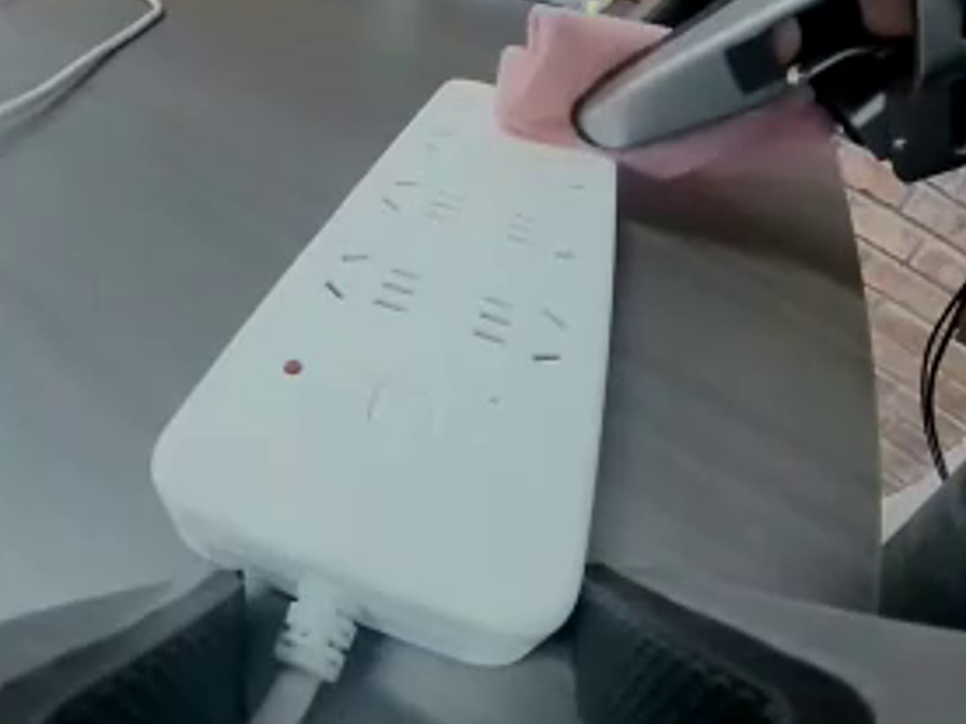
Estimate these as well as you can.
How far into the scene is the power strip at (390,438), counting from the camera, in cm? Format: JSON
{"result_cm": 10.1}
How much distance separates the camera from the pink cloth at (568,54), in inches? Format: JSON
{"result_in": 7.1}
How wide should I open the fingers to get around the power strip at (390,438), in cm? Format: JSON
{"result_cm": 8.5}
